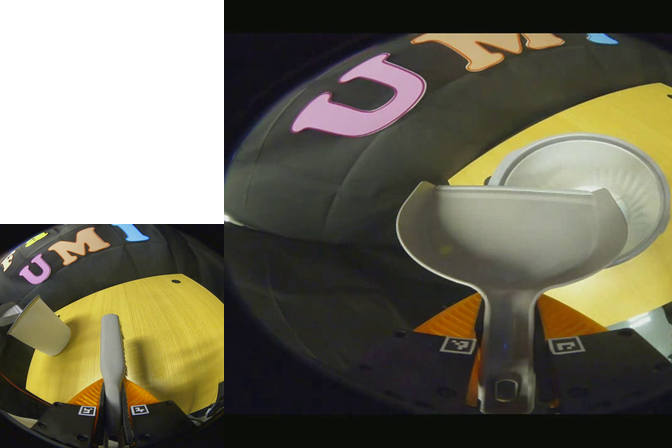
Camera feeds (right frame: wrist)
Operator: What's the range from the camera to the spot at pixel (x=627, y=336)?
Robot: 4.5 centimetres
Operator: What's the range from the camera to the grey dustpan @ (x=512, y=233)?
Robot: 15.8 centimetres
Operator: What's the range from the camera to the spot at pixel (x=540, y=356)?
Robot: 5.8 centimetres
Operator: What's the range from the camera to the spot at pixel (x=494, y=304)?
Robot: 11.0 centimetres
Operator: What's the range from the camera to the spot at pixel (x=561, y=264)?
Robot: 13.2 centimetres
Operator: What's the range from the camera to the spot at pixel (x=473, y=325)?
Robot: 9.3 centimetres
